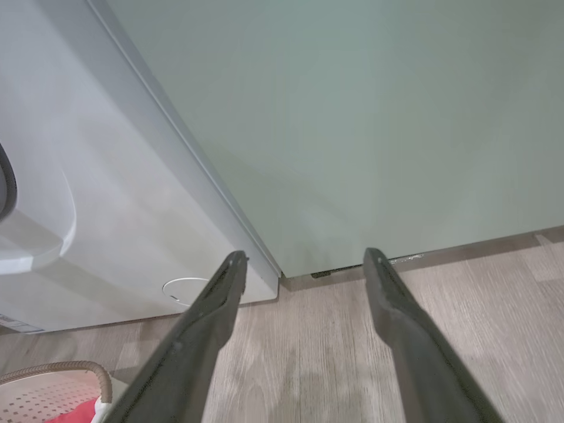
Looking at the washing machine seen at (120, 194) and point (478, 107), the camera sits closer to point (478, 107).
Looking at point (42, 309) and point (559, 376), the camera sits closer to point (559, 376).
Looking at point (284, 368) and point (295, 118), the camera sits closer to point (295, 118).
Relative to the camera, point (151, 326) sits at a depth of 57cm.
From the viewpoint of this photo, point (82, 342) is 61cm away.
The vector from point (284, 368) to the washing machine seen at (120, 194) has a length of 33cm.
